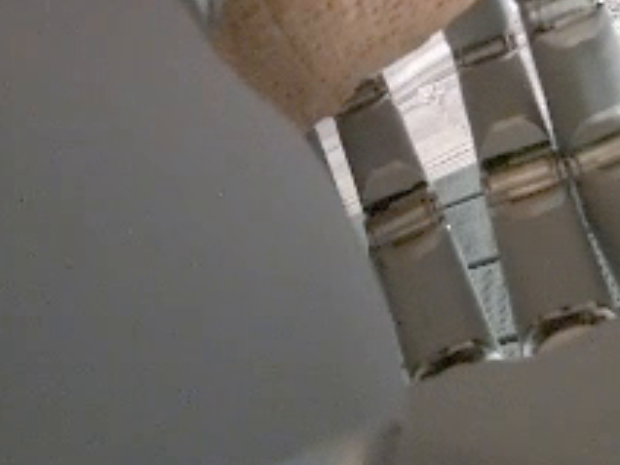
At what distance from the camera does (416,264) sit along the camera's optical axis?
13.1 centimetres

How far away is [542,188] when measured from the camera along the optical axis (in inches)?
4.57

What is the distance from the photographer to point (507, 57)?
0.426 ft

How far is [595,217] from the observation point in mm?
107

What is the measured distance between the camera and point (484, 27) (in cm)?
13.1

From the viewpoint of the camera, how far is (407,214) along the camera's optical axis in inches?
5.31

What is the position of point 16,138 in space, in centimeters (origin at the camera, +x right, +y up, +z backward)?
(-2.4, 0.7, -5.7)

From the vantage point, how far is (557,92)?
11.4 centimetres

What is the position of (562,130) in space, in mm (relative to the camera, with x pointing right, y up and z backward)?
(46, 17, -113)

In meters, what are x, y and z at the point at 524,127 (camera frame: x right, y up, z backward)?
(0.042, 0.019, -0.122)

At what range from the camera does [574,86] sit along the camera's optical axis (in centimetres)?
11.2

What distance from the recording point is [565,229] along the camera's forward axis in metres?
0.112
